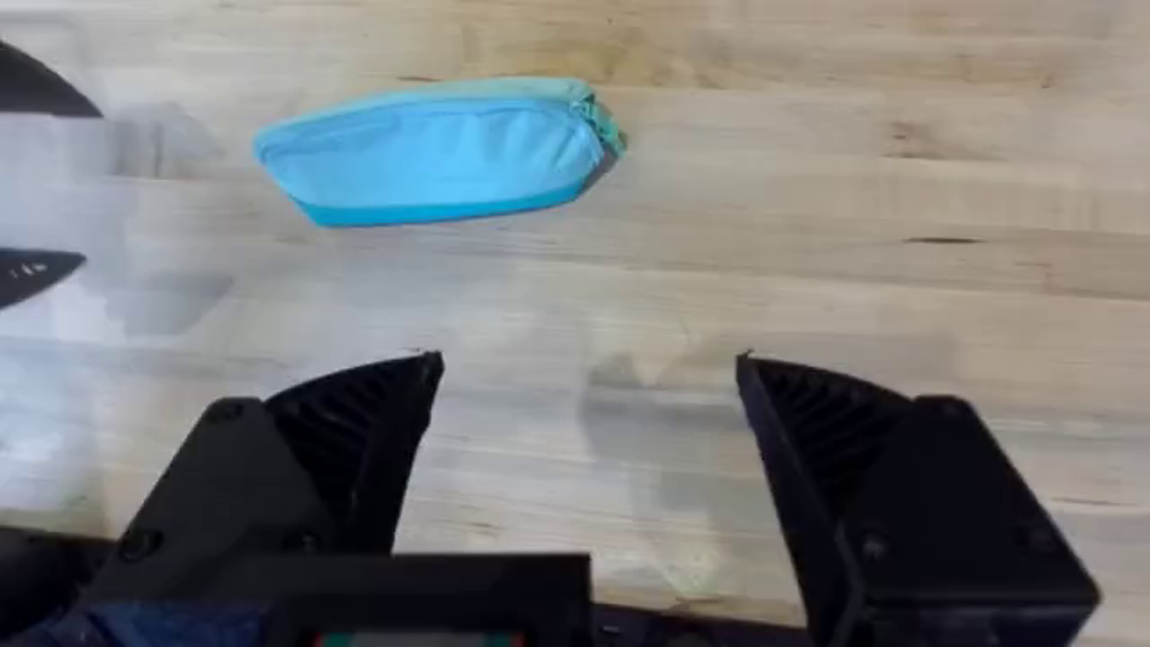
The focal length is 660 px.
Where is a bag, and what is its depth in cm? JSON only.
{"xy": [441, 148], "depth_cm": 43.6}
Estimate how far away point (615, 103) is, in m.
0.494
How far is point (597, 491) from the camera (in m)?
0.475
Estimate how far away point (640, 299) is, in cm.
48.1
